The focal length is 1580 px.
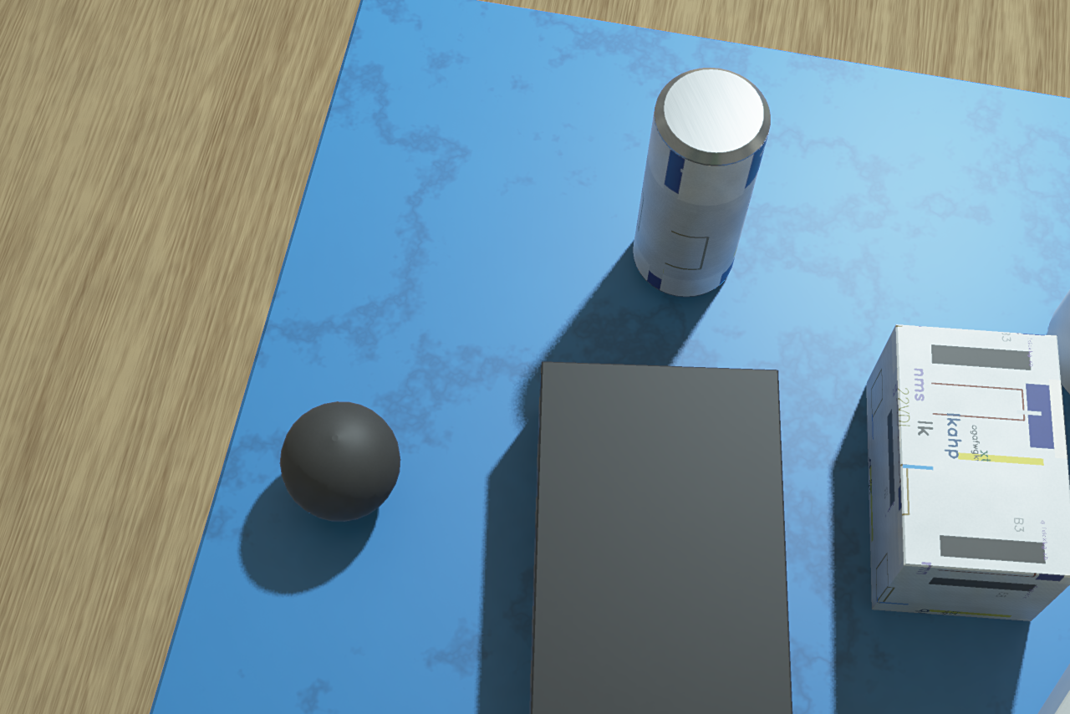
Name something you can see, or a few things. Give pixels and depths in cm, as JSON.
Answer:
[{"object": "box", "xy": [967, 474], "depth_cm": 71.2}, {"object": "ball", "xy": [340, 461], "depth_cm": 72.2}]

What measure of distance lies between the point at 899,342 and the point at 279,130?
4.086 ft

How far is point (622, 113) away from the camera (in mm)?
874

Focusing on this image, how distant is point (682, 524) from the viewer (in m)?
0.713

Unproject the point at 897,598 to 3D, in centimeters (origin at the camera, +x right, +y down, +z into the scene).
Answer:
(16.8, 11.2, 73.5)

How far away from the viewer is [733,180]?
0.722 m

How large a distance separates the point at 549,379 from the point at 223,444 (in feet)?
3.306

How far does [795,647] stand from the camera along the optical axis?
74.5 cm

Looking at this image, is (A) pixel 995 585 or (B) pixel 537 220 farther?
(B) pixel 537 220

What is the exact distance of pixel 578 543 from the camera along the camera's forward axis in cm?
70.8

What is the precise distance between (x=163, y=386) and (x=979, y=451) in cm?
116.8

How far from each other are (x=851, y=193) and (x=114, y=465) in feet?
3.432

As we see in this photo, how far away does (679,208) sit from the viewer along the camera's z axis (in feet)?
2.448

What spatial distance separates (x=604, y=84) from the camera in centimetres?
88.2

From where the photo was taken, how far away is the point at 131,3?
1.939m

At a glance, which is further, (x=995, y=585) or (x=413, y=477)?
(x=413, y=477)

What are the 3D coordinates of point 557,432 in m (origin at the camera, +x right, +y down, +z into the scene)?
(0.011, 0.035, 0.732)

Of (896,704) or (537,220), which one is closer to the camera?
(896,704)
